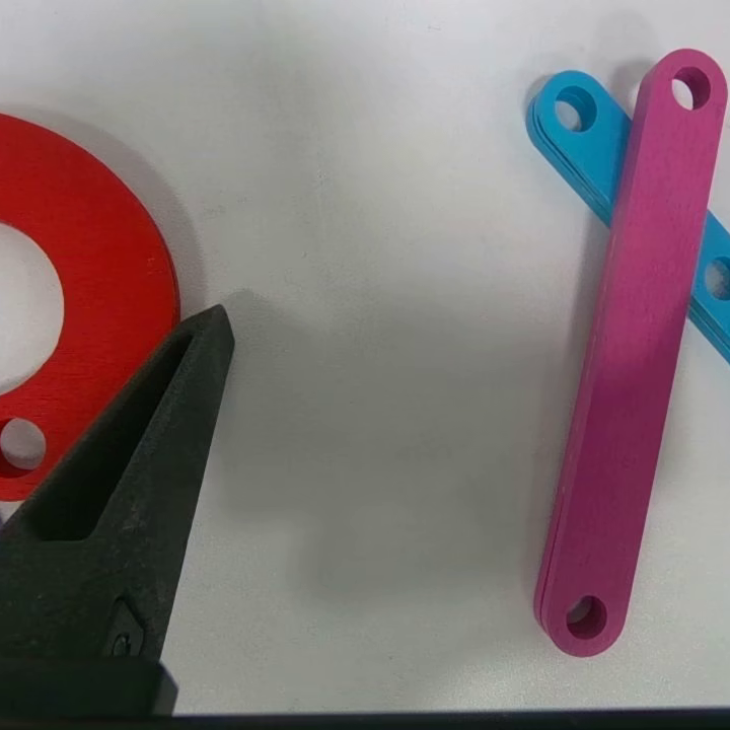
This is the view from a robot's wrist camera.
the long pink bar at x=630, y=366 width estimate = 2 centimetres
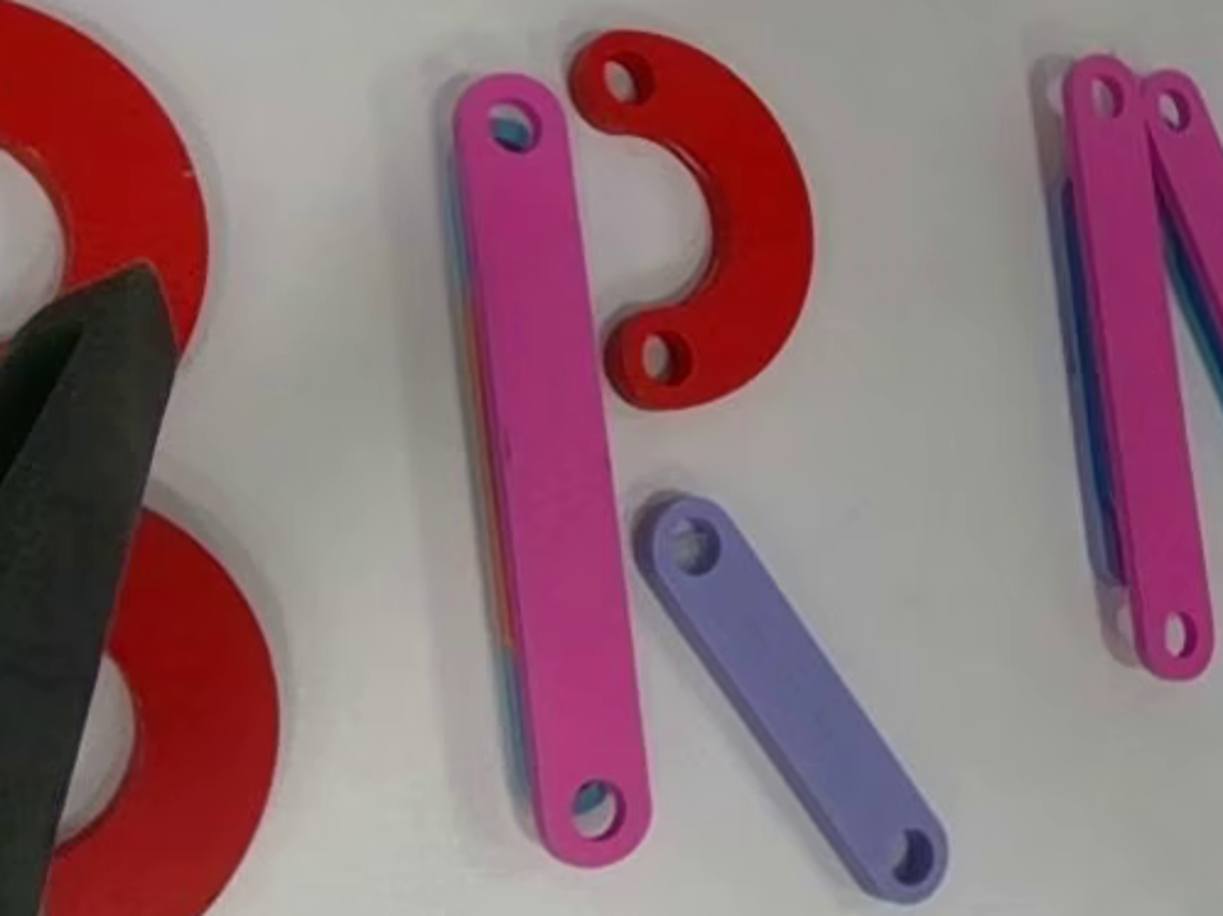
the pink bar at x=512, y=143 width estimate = 2 centimetres
